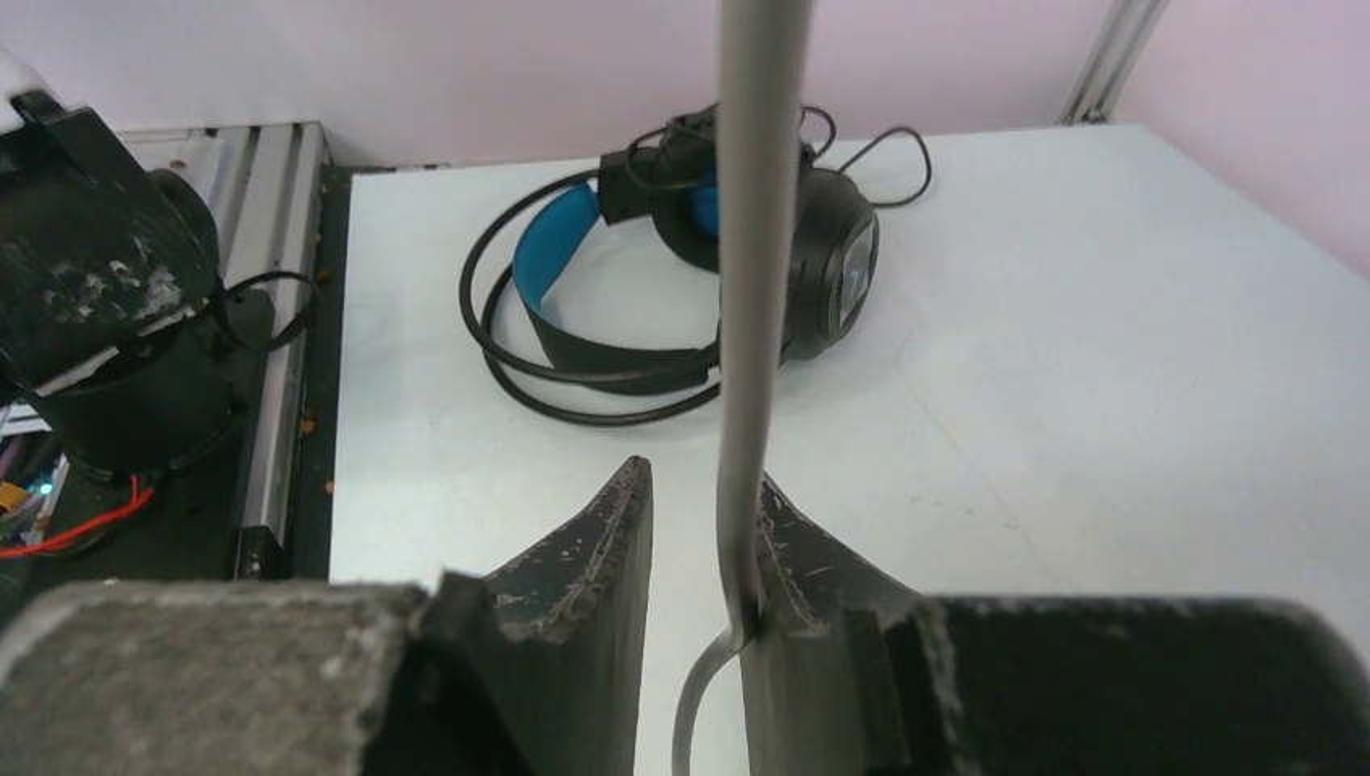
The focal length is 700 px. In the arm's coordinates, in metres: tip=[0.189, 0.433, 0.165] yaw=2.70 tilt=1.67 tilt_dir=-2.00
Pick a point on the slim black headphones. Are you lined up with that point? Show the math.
Slim black headphones: at (658, 178)
Spot straight below the gripper: (658, 731)
Error right in the picture ≈ -0.014 m
Error up in the picture ≈ 0.272 m
Picture right, in the arm's axes = (cos(yaw), sin(yaw)) = (cos(2.70), sin(2.70)) = (-0.904, 0.427)
Picture up, in the arm's axes = (-sin(yaw), cos(yaw)) = (-0.427, -0.904)
Move = error right × picture right + error up × picture up = -0.014 × (-0.904, 0.427) + 0.272 × (-0.427, -0.904) = (-0.103, -0.252) m
Goal = tip + move = (0.189, 0.433) + (-0.103, -0.252) = (0.086, 0.181) m
Distance to move = √((-0.103)² + (-0.252)²) = 0.272 m
Lined up (within 0.02 m)? 0.272 ≥ 0.02, so no
